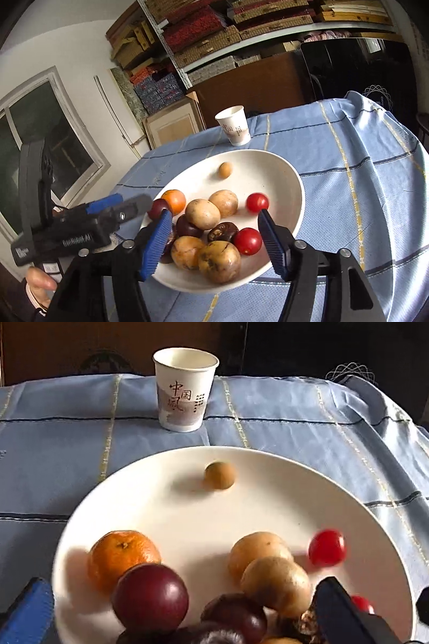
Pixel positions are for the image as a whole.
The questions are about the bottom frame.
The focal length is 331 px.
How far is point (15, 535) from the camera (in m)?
0.250
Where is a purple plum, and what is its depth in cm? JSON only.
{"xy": [150, 598], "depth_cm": 15.5}
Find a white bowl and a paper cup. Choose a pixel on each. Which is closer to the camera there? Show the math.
White bowl: at (177, 513), depth ≈ 27.5 cm
Paper cup: at (187, 395), depth ≈ 34.7 cm
Comparison: 27.5 < 34.7
Closer: white bowl
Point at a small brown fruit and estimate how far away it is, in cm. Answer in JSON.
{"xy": [219, 476], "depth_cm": 28.8}
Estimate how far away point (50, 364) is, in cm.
106.7
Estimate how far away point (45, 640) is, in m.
0.188
